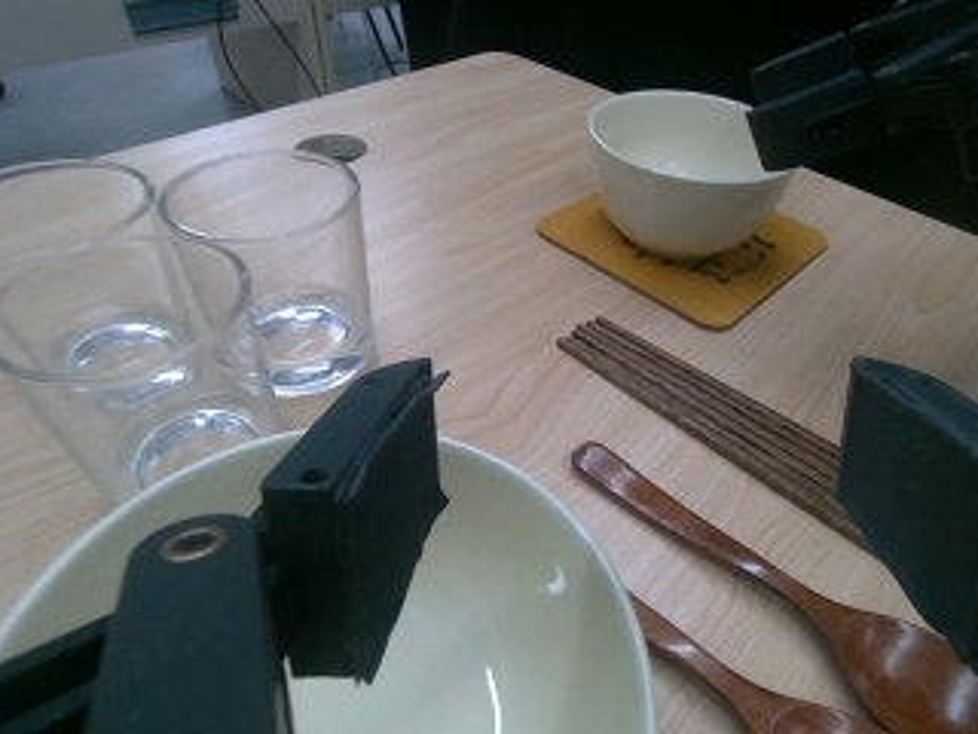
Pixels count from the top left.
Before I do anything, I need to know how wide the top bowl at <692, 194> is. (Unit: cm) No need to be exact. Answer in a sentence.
The estimated width of the top bowl at <692, 194> is 10 cm.
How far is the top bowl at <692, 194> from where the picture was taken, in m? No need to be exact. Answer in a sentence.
Relative to the camera, the top bowl at <692, 194> sits at a depth of 0.33 m.
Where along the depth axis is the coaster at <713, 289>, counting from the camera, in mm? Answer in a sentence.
The coaster at <713, 289> has a depth from the camera of 373 mm.
